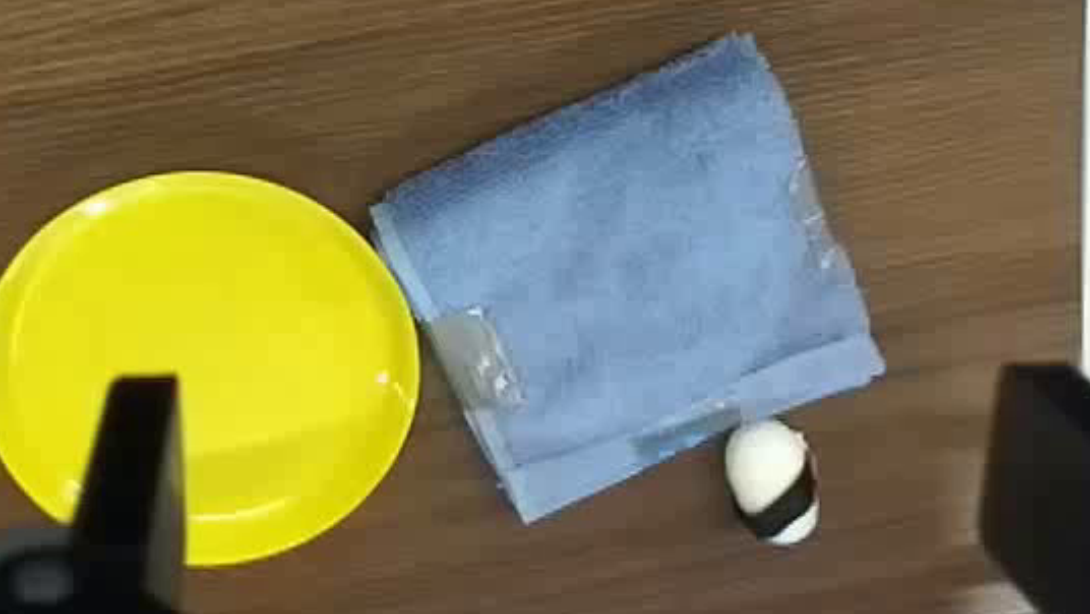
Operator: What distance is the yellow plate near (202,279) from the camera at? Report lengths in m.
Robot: 0.626m.
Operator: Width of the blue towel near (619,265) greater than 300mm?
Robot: No.
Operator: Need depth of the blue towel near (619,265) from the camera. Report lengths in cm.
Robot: 61.7cm.
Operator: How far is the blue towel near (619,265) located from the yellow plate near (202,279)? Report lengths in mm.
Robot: 174mm.
